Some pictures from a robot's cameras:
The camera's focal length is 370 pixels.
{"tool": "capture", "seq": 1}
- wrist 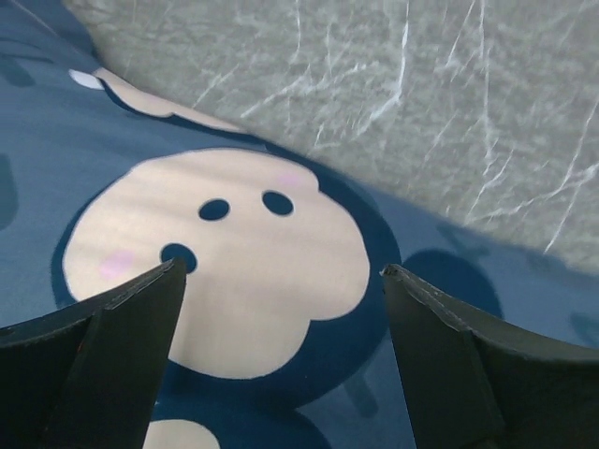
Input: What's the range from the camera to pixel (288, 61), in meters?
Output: 0.397
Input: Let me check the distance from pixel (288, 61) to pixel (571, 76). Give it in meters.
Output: 0.358
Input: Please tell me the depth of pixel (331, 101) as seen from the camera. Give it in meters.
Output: 0.401
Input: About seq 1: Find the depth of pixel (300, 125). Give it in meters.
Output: 0.393
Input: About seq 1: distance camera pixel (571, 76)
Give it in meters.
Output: 0.455
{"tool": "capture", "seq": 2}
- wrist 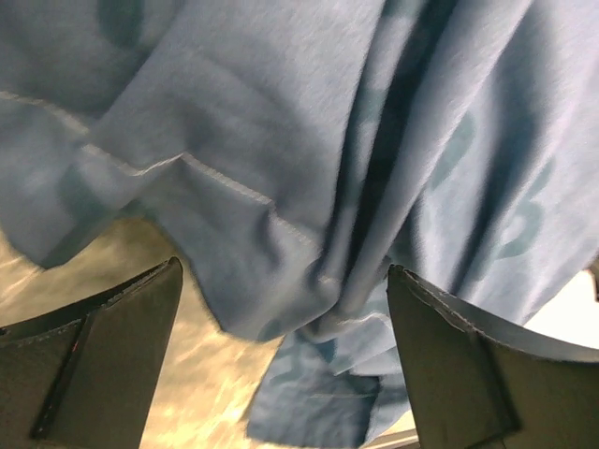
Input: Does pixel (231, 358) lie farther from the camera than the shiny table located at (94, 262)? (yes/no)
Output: Yes.
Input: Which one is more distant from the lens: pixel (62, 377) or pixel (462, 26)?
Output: pixel (462, 26)
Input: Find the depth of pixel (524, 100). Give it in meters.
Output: 0.125
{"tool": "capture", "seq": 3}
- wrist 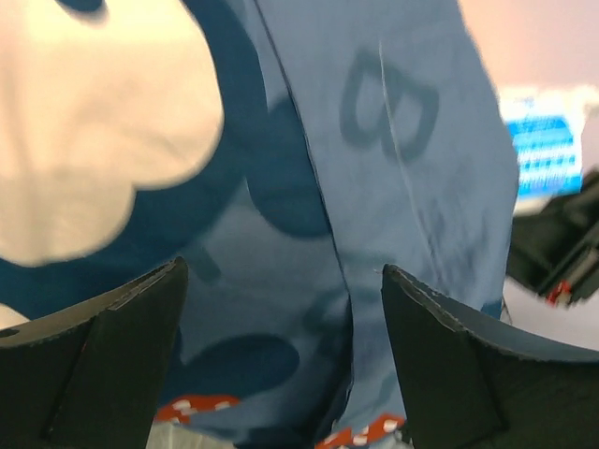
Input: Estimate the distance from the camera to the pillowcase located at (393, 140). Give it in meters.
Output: 0.187
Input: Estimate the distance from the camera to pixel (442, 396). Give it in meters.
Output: 0.087
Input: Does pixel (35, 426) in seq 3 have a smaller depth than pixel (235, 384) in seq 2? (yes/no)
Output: Yes.
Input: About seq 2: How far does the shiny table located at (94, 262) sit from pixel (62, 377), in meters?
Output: 0.155
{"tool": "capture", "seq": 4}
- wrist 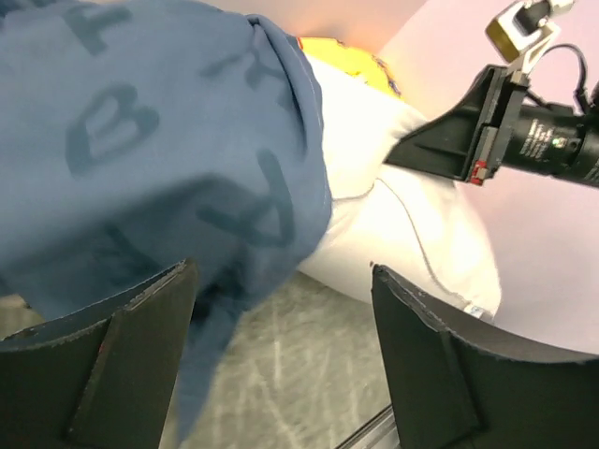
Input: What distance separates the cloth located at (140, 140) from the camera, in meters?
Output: 0.168
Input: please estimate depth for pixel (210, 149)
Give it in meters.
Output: 0.169
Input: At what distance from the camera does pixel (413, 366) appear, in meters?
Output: 0.096
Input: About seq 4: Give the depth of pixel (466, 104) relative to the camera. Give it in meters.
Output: 0.316
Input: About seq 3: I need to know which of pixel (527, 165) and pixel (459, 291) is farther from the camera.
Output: pixel (527, 165)
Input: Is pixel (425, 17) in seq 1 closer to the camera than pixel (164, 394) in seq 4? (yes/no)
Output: No.
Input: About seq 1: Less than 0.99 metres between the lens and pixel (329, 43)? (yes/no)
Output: Yes.
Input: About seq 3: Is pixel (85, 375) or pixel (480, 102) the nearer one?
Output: pixel (85, 375)
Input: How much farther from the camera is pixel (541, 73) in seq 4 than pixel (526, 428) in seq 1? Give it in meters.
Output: 0.619
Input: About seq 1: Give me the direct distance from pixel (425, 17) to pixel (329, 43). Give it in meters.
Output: 0.125
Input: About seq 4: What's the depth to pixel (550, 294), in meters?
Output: 0.724
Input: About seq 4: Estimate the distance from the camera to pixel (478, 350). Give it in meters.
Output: 0.065
